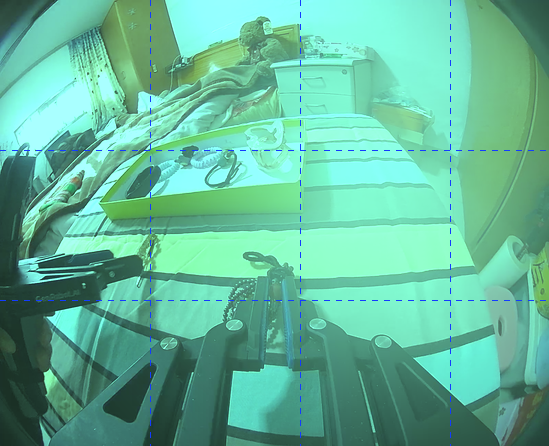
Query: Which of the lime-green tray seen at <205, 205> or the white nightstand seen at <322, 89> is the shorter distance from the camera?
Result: The lime-green tray.
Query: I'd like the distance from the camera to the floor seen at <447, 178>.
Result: About 86.2 centimeters.
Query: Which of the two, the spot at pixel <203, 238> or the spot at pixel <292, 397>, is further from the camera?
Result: The spot at pixel <203, 238>.
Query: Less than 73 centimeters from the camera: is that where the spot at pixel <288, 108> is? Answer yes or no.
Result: No.
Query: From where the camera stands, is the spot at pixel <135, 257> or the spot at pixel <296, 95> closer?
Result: The spot at pixel <135, 257>.
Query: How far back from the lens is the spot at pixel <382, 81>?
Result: About 87.0 centimeters.
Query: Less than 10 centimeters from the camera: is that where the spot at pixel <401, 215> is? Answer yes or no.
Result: No.
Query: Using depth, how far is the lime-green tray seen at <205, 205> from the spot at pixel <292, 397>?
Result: About 16.9 centimeters.
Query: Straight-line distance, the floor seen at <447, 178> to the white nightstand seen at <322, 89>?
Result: About 84.1 centimeters.
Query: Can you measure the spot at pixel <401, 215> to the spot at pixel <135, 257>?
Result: About 23.1 centimeters.
